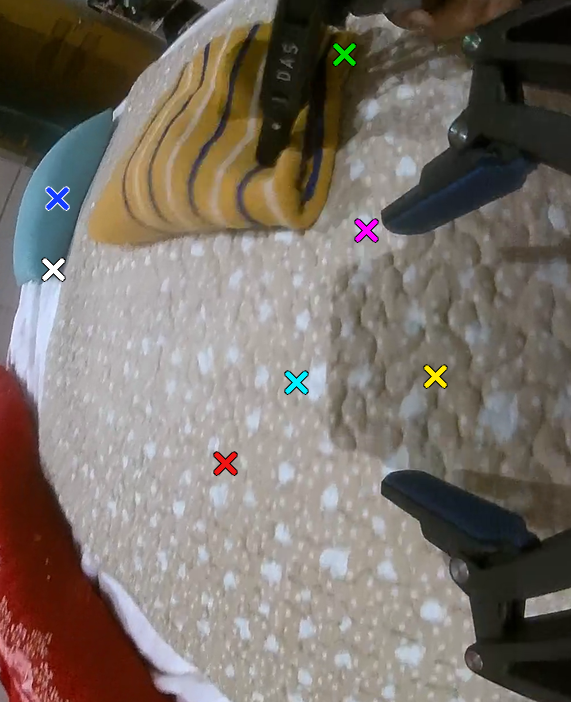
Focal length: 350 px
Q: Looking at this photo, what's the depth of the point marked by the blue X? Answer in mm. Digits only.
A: 593
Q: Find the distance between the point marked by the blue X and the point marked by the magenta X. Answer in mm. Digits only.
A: 727
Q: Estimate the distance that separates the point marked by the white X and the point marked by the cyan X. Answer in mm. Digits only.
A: 698
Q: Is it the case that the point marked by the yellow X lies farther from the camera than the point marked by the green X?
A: no
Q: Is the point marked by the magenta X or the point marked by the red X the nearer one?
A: point marked by the magenta X
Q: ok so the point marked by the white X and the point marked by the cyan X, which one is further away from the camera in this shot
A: point marked by the white X
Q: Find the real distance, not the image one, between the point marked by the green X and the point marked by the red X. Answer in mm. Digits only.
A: 303
